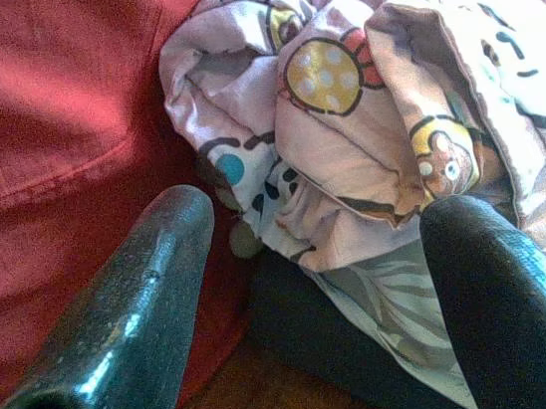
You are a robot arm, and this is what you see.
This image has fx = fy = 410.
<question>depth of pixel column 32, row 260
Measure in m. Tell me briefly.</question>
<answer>The estimated depth of pixel column 32, row 260 from the camera is 0.318 metres.</answer>
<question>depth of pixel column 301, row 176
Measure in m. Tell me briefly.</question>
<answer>The estimated depth of pixel column 301, row 176 from the camera is 0.346 metres.</answer>
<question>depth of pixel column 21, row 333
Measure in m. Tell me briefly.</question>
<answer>The estimated depth of pixel column 21, row 333 from the camera is 0.347 metres.</answer>
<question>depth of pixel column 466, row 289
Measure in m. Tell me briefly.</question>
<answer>The estimated depth of pixel column 466, row 289 from the camera is 0.080 metres.</answer>
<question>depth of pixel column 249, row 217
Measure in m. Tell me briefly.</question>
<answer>The estimated depth of pixel column 249, row 217 from the camera is 0.388 metres.</answer>
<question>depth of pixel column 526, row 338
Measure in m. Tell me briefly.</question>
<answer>The estimated depth of pixel column 526, row 338 from the camera is 0.063 metres.</answer>
